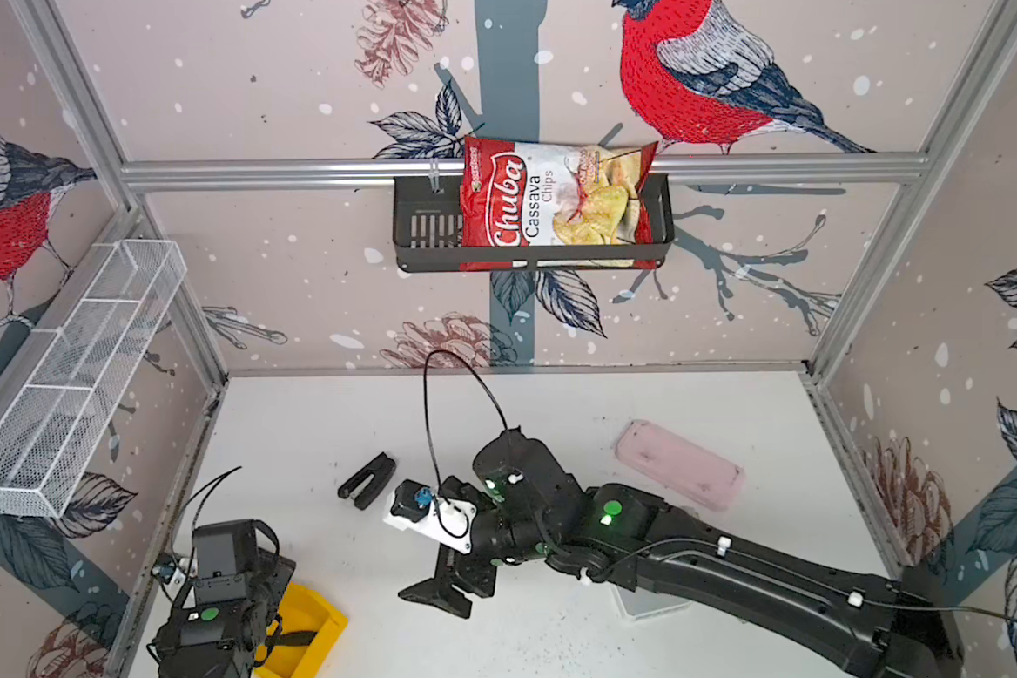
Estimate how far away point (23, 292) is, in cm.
78.3
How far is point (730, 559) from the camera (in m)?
0.496
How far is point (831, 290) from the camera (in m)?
1.142
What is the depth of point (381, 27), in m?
0.832
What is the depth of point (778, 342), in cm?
122.1
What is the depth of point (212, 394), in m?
1.265
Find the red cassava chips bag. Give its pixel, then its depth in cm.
(515, 193), 89.1 cm
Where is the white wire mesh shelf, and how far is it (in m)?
(23, 461), 0.710 m
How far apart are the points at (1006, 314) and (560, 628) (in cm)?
71.7
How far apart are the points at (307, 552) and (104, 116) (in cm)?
68.5
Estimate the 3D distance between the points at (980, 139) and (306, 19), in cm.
94.4
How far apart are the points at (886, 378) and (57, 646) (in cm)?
132.0
